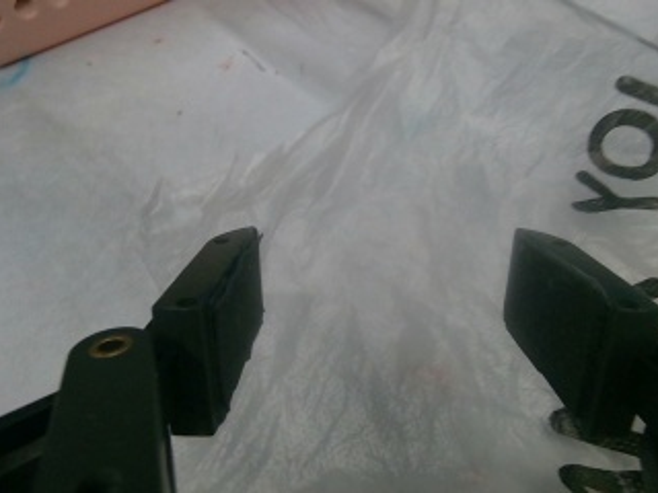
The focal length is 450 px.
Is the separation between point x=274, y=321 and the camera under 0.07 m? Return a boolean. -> False
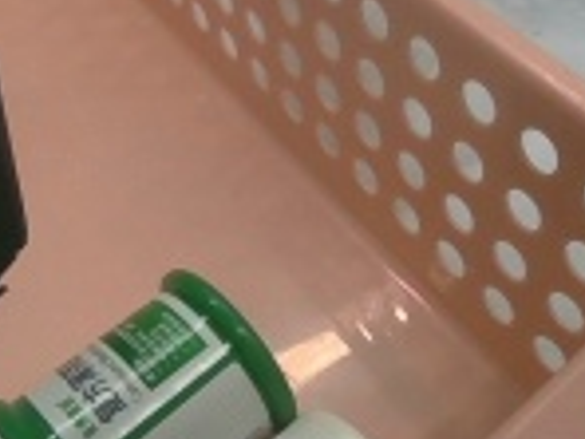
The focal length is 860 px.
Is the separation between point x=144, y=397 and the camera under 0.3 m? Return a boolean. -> True
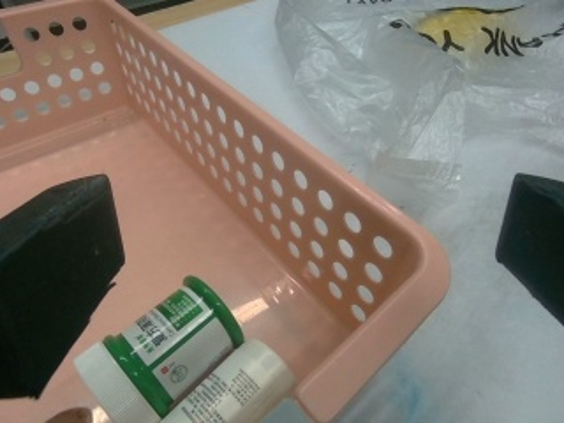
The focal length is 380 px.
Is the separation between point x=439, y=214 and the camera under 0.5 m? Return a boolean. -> True
